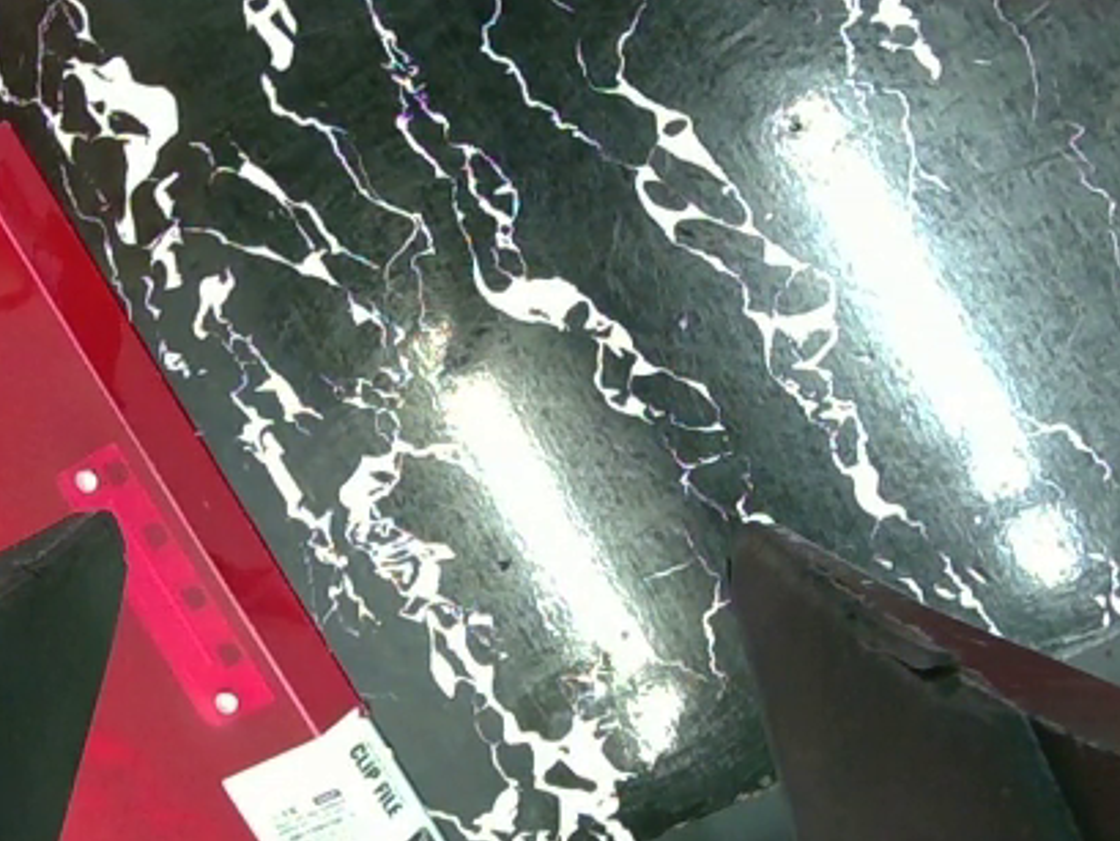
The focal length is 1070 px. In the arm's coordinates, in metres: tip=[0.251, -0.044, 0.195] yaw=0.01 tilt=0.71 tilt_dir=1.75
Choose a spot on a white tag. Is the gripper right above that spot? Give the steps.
White tag: at (335, 814)
Spot straight below the gripper: (517, 372)
Gap right in the image ≈ -0.056 m
Gap up in the image ≈ -0.149 m
Image right, in the arm's axes = (cos(yaw), sin(yaw)) = (cos(0.01), sin(0.01)) = (1.000, 0.010)
Image up, in the arm's axes = (-sin(yaw), cos(yaw)) = (-0.010, 1.000)
Move = gap right × image right + gap up × image up = -0.056 × (1.000, 0.010) + (-0.149) × (-0.010, 1.000) = (-0.055, -0.150) m
New position = tip + move = (0.251, -0.044) + (-0.055, -0.150) = (0.196, -0.194) m
Length of the move = √((-0.055)² + (-0.150)²) = 0.160 m
Lined up (within 0.02 m)? 0.160 ≥ 0.02, so no
